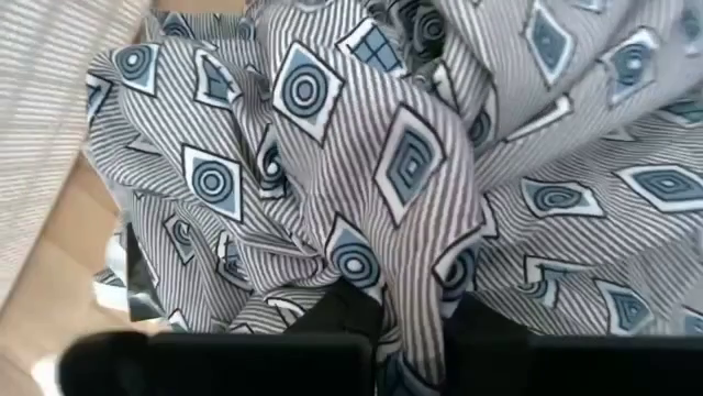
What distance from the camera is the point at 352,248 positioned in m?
0.083

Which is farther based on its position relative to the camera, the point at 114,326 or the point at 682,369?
the point at 114,326

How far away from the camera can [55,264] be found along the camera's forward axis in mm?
244

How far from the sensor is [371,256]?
0.083 metres

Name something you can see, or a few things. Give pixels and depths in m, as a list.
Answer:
- cloth (412, 279): 0.074 m

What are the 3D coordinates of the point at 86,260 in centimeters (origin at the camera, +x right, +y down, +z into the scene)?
(-18.1, 4.1, 24.1)

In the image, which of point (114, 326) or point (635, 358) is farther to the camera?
point (114, 326)

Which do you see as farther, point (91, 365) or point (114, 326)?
point (114, 326)

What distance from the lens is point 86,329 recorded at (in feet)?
0.799

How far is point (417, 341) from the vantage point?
71 mm

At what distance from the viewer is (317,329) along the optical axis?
0.197ft

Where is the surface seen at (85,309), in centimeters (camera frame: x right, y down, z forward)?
(-18.3, 7.6, 24.3)

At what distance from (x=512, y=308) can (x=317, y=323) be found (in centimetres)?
6.8

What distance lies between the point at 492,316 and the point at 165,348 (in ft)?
0.173

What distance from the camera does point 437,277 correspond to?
72 mm

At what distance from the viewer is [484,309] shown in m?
0.066

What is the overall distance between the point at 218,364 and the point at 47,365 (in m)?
0.315
